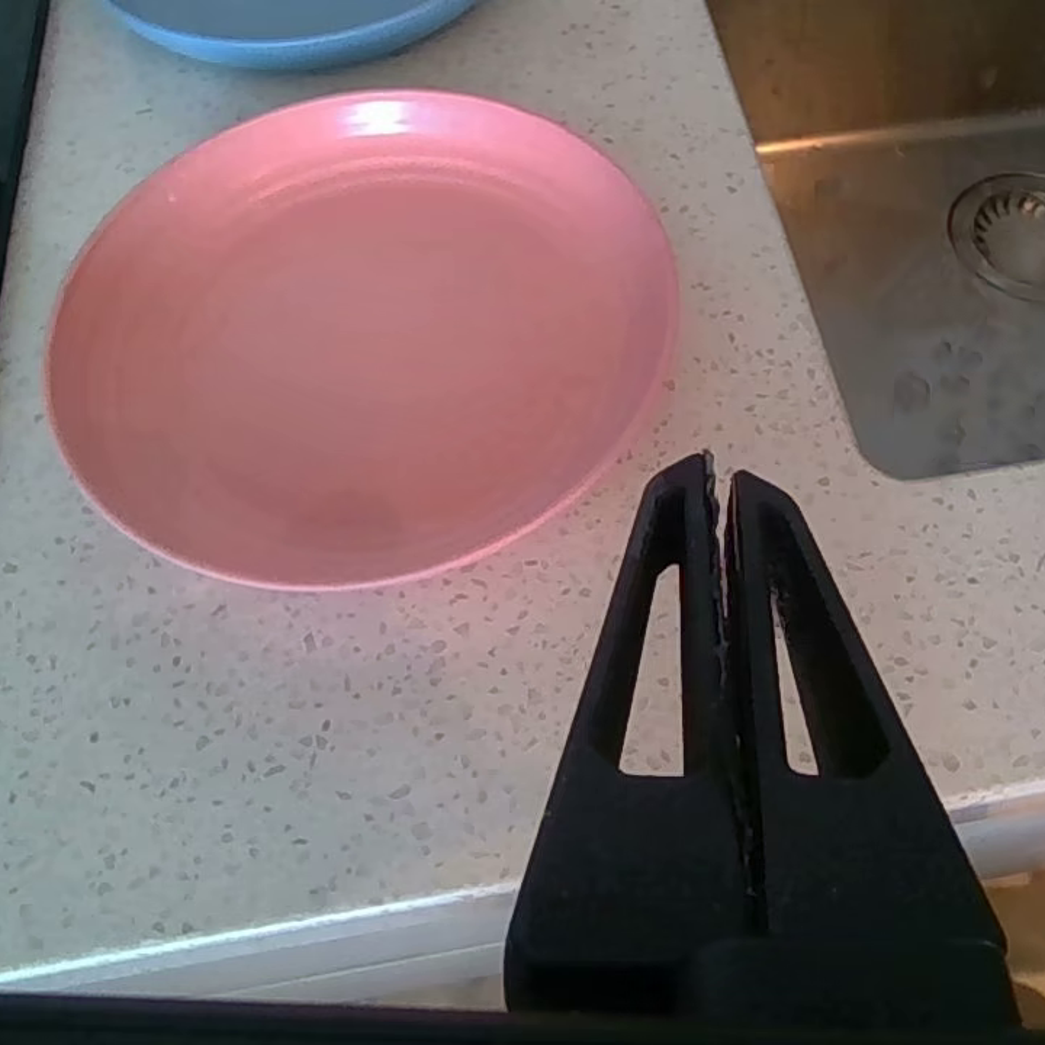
From this vantage point, how far off is the pink plate, in centimetres?
34.2 cm.
How broad is the pink plate, in centimetres?
20.8 cm.
